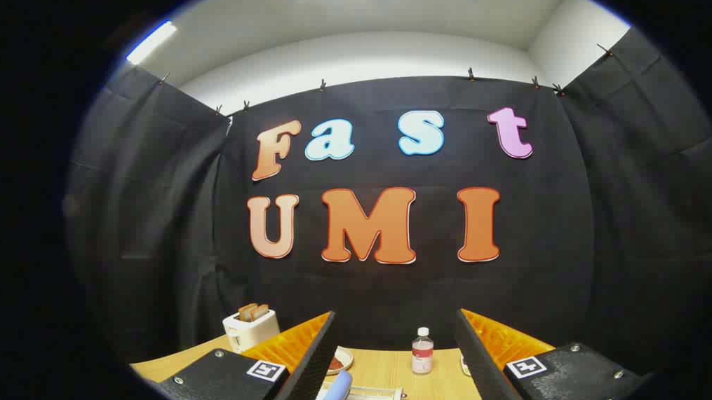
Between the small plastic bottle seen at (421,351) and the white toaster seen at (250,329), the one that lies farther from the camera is the white toaster.
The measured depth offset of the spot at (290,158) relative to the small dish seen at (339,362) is 46.6 cm.
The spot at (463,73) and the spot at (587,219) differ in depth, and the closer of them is the spot at (587,219).
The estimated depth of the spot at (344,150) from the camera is 91.3 cm.
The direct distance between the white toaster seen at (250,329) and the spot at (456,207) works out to 79.7 cm.
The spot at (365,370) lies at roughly 48.5 cm from the camera.
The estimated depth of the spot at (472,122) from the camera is 79.4 cm.
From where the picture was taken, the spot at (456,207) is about 72.6 cm away.
